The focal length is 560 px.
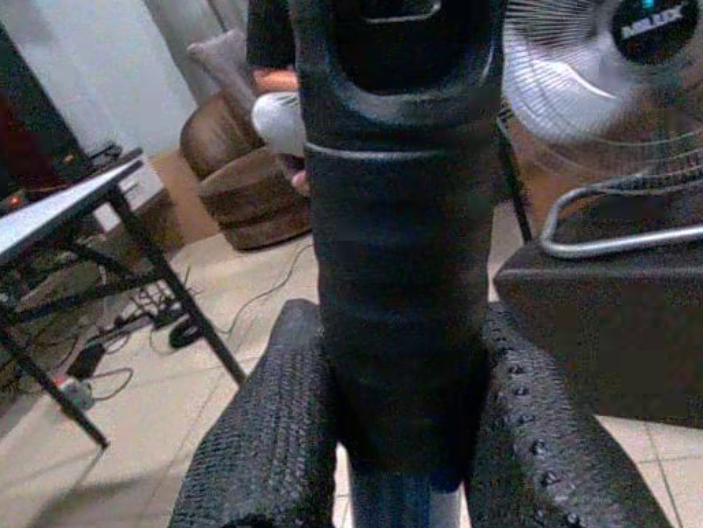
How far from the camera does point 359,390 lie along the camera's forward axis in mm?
73

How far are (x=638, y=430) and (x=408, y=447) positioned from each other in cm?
96.4

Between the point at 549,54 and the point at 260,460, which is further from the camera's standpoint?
the point at 549,54

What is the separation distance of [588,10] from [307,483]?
0.807 meters

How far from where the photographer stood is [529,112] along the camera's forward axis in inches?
31.11

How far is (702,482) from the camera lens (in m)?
0.781

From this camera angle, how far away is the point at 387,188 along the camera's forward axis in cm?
6.0

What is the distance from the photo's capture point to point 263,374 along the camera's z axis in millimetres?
70

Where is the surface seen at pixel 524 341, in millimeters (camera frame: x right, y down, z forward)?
(25, 11, 78)

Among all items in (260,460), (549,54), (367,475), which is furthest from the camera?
(549,54)

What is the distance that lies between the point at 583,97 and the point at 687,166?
0.178 meters

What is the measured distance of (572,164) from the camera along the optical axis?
2.736 feet

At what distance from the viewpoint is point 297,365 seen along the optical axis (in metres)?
0.071

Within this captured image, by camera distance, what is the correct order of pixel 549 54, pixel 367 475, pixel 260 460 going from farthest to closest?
pixel 549 54 > pixel 367 475 > pixel 260 460

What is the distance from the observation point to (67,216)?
952 millimetres

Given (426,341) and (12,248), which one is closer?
(426,341)

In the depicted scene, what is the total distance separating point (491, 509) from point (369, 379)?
0.021 meters

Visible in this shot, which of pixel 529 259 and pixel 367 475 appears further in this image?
pixel 529 259

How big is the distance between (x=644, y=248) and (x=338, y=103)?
2.788ft

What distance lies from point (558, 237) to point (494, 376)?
90.5cm

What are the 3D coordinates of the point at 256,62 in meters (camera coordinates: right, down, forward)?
(-0.250, -0.534, 1.469)

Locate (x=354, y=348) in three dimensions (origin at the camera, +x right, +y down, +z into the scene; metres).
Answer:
(0.001, 0.011, 0.071)

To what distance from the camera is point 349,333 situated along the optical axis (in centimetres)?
7.1
